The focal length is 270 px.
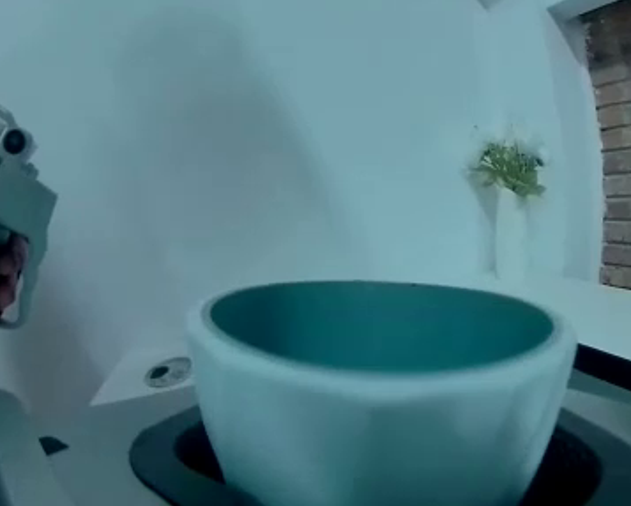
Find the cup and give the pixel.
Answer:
[379, 406]

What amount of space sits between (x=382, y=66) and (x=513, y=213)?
378mm

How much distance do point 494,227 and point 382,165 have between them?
0.311m

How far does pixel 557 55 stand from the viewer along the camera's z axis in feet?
1.113

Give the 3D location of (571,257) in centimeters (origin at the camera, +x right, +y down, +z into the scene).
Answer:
(54.2, 1.6, 40.6)

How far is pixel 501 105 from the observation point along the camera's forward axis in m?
0.466

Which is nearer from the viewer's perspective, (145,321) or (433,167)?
(145,321)

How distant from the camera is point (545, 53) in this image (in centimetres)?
33.5

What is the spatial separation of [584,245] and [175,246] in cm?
81.5

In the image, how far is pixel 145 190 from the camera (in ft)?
1.274

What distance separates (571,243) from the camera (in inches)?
15.75

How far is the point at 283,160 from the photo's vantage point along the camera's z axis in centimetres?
42.3

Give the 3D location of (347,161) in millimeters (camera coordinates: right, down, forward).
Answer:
(51, -157, 443)

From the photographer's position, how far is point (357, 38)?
40.5 cm

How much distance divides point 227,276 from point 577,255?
70.9 cm

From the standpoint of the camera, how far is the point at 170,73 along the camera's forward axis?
0.362 m
